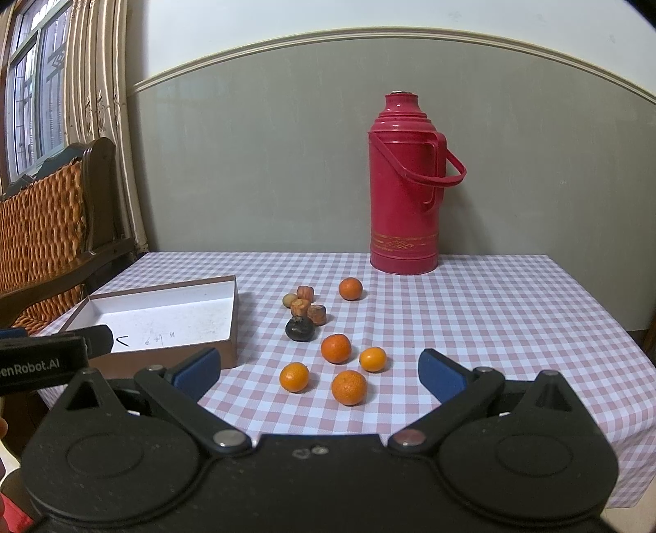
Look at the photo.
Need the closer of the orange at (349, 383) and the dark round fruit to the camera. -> the orange
